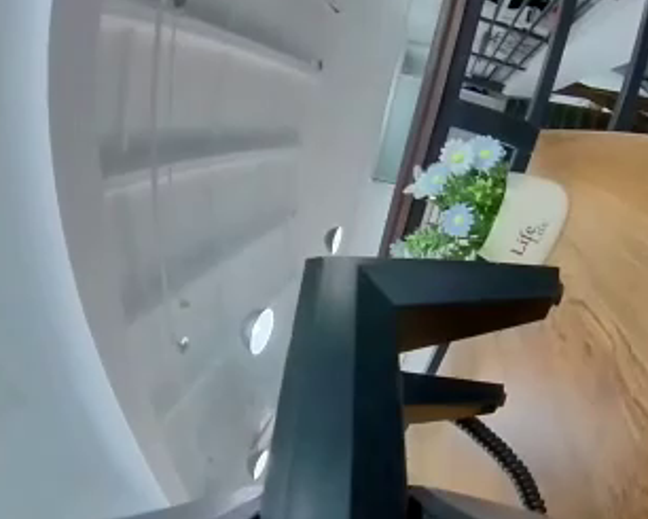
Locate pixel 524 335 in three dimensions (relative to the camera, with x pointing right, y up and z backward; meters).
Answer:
(0.252, -0.087, -0.349)

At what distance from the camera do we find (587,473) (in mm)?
147

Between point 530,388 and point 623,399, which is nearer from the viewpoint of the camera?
point 623,399

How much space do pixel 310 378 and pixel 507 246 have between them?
1.122ft

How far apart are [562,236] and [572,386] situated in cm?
19.4

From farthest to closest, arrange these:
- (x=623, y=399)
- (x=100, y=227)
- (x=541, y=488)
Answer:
(x=100, y=227) > (x=541, y=488) > (x=623, y=399)

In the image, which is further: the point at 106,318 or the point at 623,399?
the point at 106,318

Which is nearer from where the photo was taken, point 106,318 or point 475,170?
point 475,170

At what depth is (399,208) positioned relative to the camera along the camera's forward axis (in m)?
0.688

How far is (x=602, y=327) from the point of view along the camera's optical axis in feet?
0.671

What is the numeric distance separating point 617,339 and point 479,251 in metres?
0.198

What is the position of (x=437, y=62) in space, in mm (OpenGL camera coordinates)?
(201, 375, -557)

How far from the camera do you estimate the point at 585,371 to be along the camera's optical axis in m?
0.204

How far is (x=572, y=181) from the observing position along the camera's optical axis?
1.117ft

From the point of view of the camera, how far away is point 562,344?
255 millimetres

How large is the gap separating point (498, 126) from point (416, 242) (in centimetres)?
38.2

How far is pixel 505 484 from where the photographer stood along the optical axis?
0.244m

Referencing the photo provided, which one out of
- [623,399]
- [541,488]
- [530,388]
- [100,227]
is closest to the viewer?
[623,399]

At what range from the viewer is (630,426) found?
5.21 inches

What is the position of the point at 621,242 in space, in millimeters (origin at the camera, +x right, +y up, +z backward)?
(251, 29, -215)

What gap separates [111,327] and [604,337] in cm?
175.3

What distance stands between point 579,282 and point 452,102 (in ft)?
1.464

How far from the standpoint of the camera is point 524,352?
330 mm
